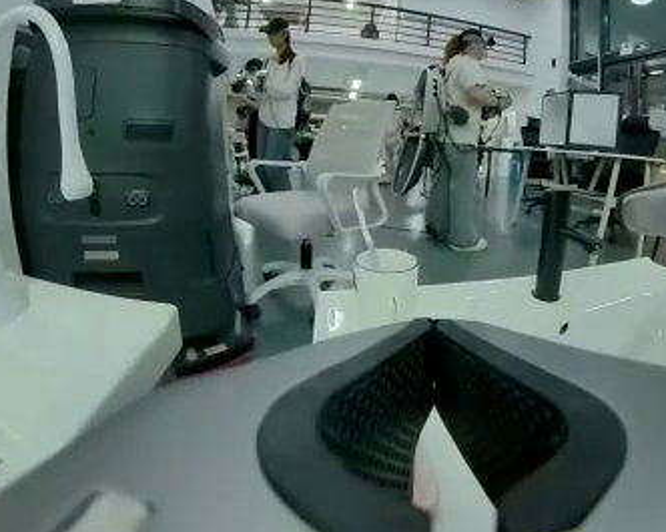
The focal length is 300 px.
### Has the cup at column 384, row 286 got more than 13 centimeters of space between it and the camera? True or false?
true

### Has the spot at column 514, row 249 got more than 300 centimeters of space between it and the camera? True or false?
false

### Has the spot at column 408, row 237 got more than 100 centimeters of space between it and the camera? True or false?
true

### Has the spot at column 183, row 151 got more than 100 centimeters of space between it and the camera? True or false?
false

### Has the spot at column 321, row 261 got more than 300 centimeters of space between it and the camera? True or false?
false

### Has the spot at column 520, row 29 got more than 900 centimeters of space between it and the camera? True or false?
false

